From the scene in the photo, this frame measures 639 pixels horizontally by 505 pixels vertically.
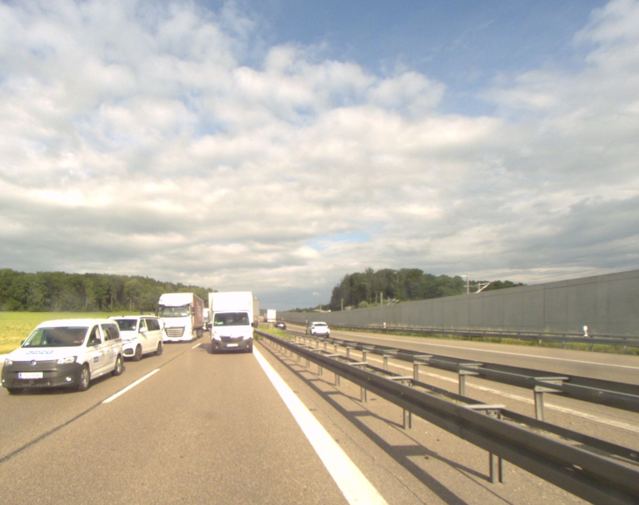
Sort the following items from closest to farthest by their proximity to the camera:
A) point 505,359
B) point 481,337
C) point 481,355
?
point 505,359, point 481,355, point 481,337

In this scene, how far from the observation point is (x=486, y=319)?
44.6m

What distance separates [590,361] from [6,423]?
815 inches

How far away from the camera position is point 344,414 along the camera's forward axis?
7391 mm

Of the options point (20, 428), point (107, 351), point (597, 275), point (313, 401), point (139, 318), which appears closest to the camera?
point (20, 428)

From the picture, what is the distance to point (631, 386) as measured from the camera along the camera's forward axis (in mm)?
11998

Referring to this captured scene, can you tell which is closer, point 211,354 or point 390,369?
point 390,369

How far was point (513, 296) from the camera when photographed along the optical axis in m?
41.5

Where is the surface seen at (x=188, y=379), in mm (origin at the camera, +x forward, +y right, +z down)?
(11569, -3847, 3641)

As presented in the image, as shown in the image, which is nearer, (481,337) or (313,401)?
(313,401)

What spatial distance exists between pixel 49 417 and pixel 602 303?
35.2 metres

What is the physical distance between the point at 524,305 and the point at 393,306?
25069 mm

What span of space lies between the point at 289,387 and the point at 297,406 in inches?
93.2

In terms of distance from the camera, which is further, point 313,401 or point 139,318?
point 139,318

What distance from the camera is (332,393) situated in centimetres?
947

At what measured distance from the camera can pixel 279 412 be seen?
732cm

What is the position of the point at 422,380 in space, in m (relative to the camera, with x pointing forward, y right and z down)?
(12.10, 2.66, 3.53)

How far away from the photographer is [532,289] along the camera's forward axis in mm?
39300

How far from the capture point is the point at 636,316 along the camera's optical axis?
30693mm

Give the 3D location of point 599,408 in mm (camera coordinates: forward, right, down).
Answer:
(5700, 3266, 1921)

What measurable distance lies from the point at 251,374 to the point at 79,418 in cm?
655

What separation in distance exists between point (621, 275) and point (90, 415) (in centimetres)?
3395

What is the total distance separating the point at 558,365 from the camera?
17.1 meters
